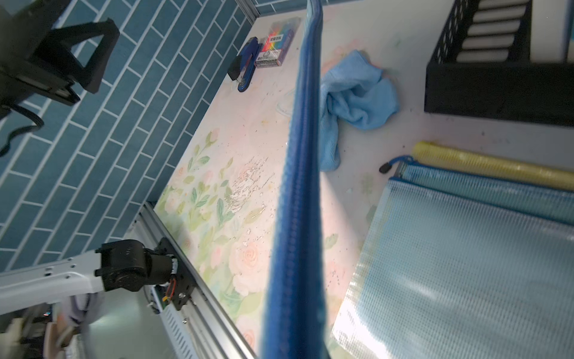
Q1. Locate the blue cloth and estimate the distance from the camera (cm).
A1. (353, 96), 37.0 cm

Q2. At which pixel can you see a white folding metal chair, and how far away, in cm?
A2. I don't see any white folding metal chair in this image.

